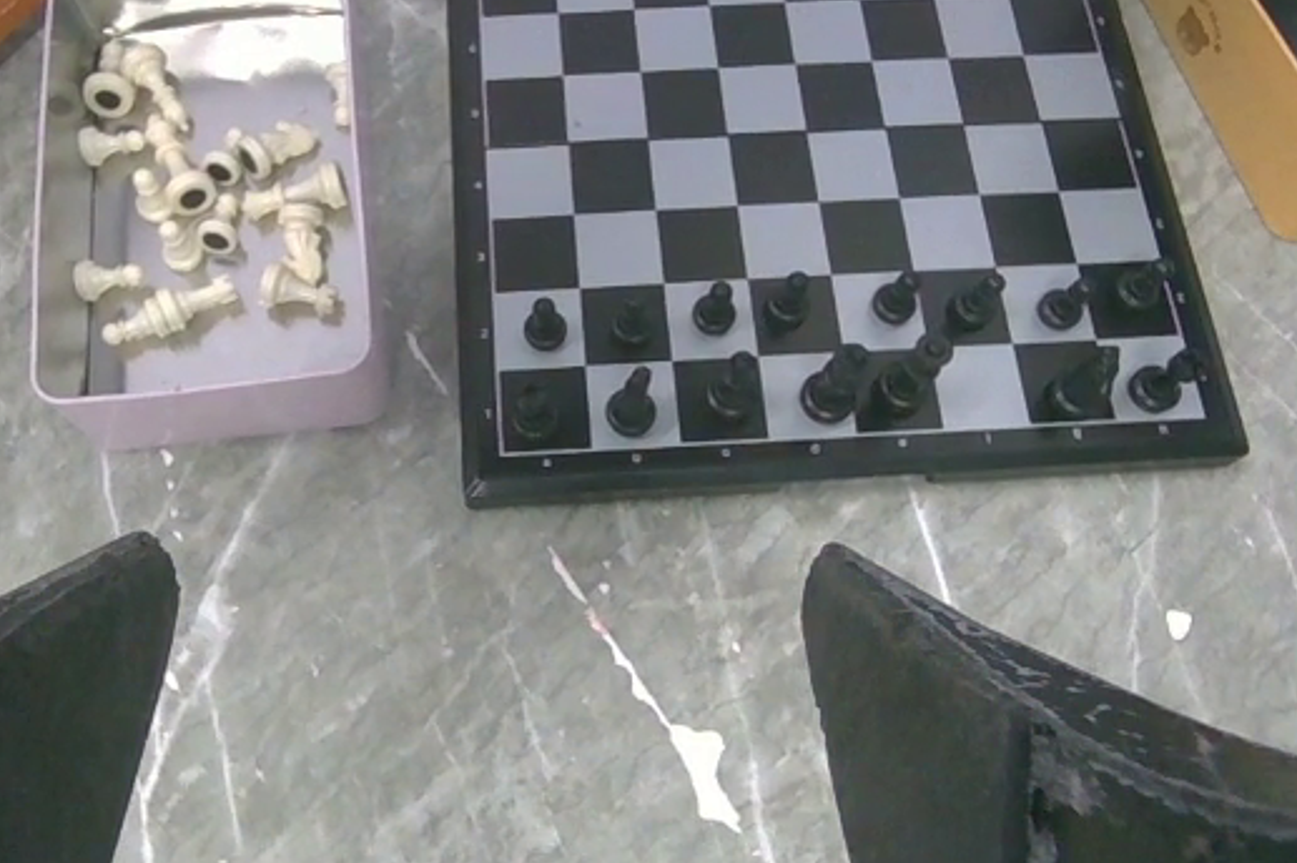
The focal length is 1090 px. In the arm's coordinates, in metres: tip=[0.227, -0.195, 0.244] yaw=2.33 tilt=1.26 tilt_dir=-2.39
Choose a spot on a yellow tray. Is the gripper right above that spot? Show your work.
Yellow tray: at (1263, 109)
Where the gripper would land: (507, 734)
Error right in the picture ≈ 0.290 m
Error up in the picture ≈ 0.233 m
Picture right, in the arm's axes = (cos(yaw), sin(yaw)) = (cos(2.33), sin(2.33)) = (-0.688, 0.725)
Picture up, in the arm's axes = (-sin(yaw), cos(yaw)) = (-0.725, -0.688)
Move = error right × picture right + error up × picture up = 0.290 × (-0.688, 0.725) + 0.233 × (-0.725, -0.688) = (-0.368, 0.050) m
Target = tip + move = (0.227, -0.195) + (-0.368, 0.050) = (-0.141, -0.145) m
Distance to move = √((-0.368)² + 0.050²) = 0.371 m
Lined up (within 0.02 m)? 0.371 ≥ 0.02, so no
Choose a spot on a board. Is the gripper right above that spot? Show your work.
Board: at (834, 71)
Where the gripper would land: (507, 734)
Error right in the picture ≈ 0.128 m
Error up in the picture ≈ 0.259 m
Picture right, in the arm's axes = (cos(yaw), sin(yaw)) = (cos(2.33), sin(2.33)) = (-0.688, 0.725)
Picture up, in the arm's axes = (-sin(yaw), cos(yaw)) = (-0.725, -0.688)
Move = error right × picture right + error up × picture up = 0.128 × (-0.688, 0.725) + 0.259 × (-0.725, -0.688) = (-0.276, -0.085) m
Target = tip + move = (0.227, -0.195) + (-0.276, -0.085) = (-0.049, -0.280) m
Distance to move = √((-0.276)² + (-0.085)²) = 0.289 m
Lined up (within 0.02 m)? 0.289 ≥ 0.02, so no
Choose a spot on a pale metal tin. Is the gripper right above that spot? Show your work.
Pale metal tin: at (196, 402)
Where the gripper would land: (507, 734)
Error right in the picture ≈ -0.107 m
Error up in the picture ≈ 0.104 m
Picture right, in the arm's axes = (cos(yaw), sin(yaw)) = (cos(2.33), sin(2.33)) = (-0.688, 0.725)
Picture up, in the arm's axes = (-sin(yaw), cos(yaw)) = (-0.725, -0.688)
Move = error right × picture right + error up × picture up = -0.107 × (-0.688, 0.725) + 0.104 × (-0.725, -0.688) = (-0.002, -0.149) m
Target = tip + move = (0.227, -0.195) + (-0.002, -0.149) = (0.225, -0.344) m
Distance to move = √((-0.002)² + (-0.149)²) = 0.149 m
Lined up (within 0.02 m)? 0.149 ≥ 0.02, so no
